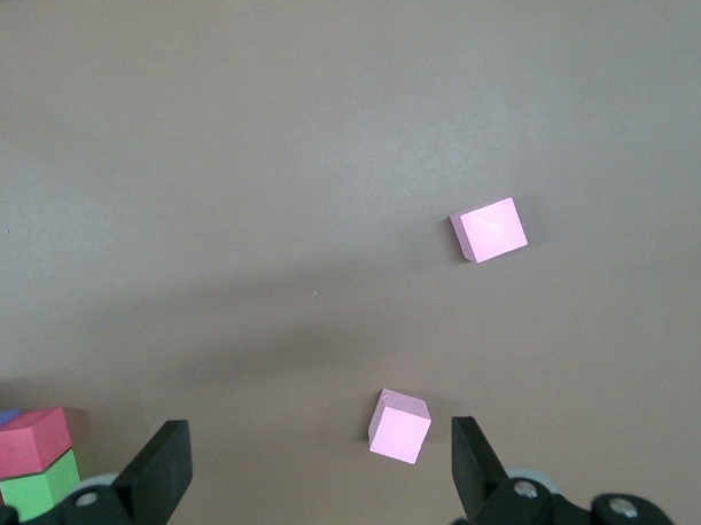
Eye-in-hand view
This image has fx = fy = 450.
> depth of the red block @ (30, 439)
55.5 centimeters from the camera.
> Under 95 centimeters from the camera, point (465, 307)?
yes
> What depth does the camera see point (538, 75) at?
The camera is 54.7 centimeters from point (538, 75).
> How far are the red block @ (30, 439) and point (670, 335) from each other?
Approximately 83.6 centimeters.
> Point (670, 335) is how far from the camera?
Estimated at 58.0 centimeters.
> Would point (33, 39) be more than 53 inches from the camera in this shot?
no
